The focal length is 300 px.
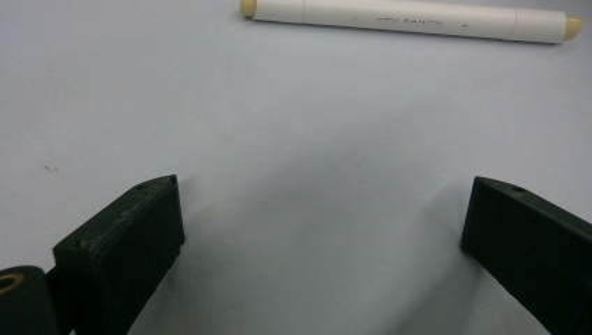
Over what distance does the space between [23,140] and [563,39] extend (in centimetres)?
22.7

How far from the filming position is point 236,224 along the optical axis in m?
0.102

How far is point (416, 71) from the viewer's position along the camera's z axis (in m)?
0.131

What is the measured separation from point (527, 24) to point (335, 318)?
14.3 centimetres

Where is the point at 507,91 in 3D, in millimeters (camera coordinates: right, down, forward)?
(89, -32, 126)

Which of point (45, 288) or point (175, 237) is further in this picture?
point (175, 237)

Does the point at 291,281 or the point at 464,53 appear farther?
the point at 464,53

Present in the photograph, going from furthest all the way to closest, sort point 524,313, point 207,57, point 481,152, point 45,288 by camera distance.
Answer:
1. point 207,57
2. point 481,152
3. point 524,313
4. point 45,288

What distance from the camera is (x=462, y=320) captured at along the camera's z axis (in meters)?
0.089

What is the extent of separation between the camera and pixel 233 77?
0.130 metres

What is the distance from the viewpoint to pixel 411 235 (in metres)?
0.100

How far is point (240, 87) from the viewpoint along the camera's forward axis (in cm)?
12.7

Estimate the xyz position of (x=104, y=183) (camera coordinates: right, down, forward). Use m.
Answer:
(-0.069, 0.006, 0.108)

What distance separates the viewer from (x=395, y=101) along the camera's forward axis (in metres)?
0.124

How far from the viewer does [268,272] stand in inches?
3.73

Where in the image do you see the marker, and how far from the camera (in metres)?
[412,18], 0.132 metres

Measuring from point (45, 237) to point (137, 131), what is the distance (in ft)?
0.153
